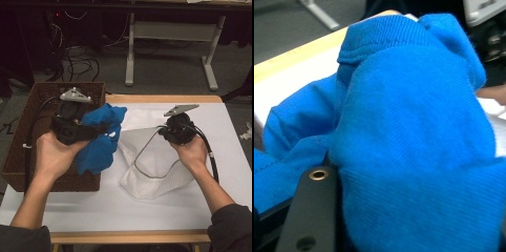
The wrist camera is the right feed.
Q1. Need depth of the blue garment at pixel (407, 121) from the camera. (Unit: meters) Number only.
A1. 0.077

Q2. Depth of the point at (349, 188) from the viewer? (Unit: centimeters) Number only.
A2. 7.3

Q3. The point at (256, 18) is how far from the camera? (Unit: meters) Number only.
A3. 1.605

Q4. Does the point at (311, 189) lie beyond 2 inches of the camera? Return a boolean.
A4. true

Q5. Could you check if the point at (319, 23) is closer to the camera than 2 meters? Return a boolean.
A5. true

